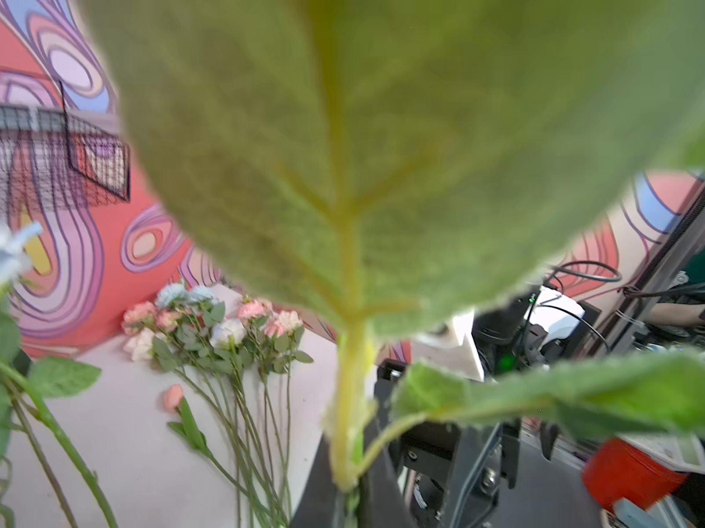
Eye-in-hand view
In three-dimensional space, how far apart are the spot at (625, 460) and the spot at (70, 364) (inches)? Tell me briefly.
About 35.5 inches apart.
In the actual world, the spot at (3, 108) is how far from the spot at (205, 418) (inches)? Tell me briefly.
I get 22.0 inches.
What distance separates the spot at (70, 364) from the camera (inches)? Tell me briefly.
Roughly 8.8 inches from the viewpoint.
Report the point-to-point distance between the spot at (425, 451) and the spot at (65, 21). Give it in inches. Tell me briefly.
About 29.9 inches.
